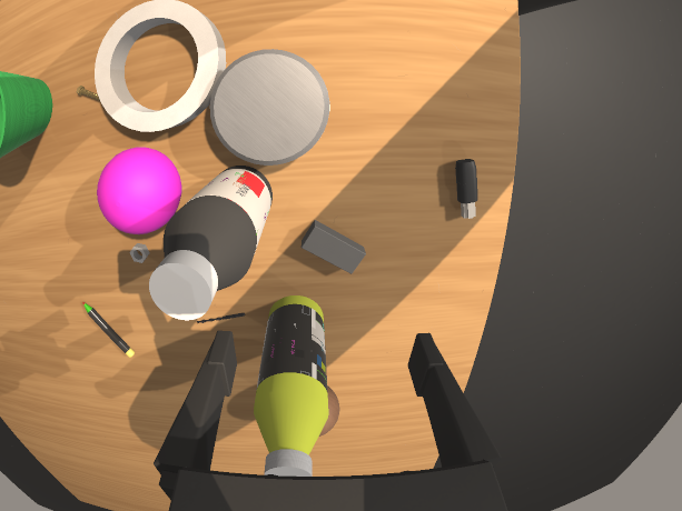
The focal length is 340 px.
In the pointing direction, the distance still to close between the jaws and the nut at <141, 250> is 15.7 cm.
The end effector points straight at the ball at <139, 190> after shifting 12.3 cm left and 4.4 cm up.
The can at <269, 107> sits 16.5 cm from the gripper's fingertips.
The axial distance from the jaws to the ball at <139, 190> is 10.4 cm.
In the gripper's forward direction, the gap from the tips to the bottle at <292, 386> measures 4.6 cm.
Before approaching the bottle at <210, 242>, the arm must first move 5.4 cm left and 3.4 cm up.
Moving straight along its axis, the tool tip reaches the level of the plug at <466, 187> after 15.2 cm.
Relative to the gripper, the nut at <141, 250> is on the left.
